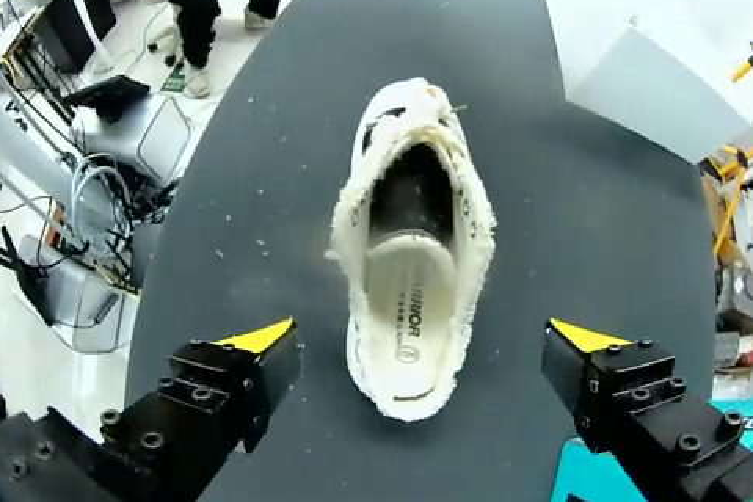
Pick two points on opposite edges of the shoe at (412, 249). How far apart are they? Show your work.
True size: about 8.8 cm
Edges: (331, 228), (487, 270)
Apparent size = sqrt((487 - 331)^2 + (270 - 228)^2) = 162 px
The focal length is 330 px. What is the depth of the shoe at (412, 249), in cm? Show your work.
Depth = focal length * true size / apparent size = 330 * 8.8 / 162 = 17.9 cm
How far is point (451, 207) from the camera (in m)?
0.211
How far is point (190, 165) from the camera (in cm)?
24.7
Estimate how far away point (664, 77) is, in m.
0.301
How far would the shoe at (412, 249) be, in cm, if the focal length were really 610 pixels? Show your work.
Depth = focal length * true size / apparent size = 610 * 8.8 / 162 = 33.1 cm
